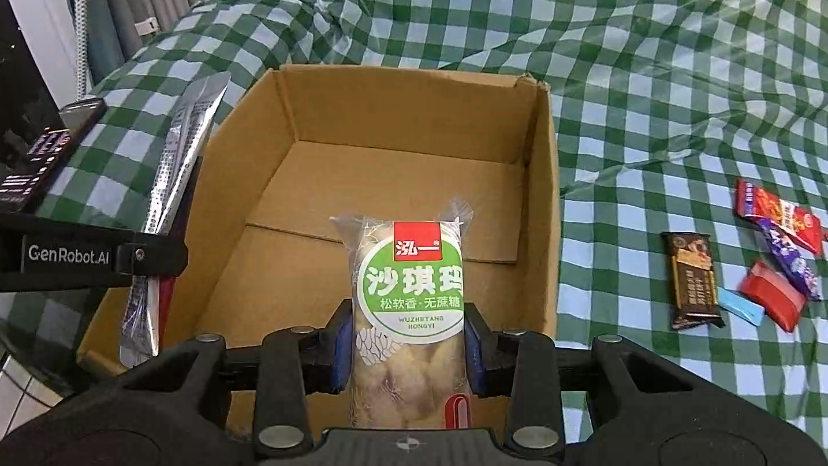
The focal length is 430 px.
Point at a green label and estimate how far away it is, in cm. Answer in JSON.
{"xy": [414, 301], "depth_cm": 12.9}
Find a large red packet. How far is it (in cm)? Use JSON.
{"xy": [754, 202], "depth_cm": 39.4}
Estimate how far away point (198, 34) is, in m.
0.444
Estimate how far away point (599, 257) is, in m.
0.386
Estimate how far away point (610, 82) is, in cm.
51.2
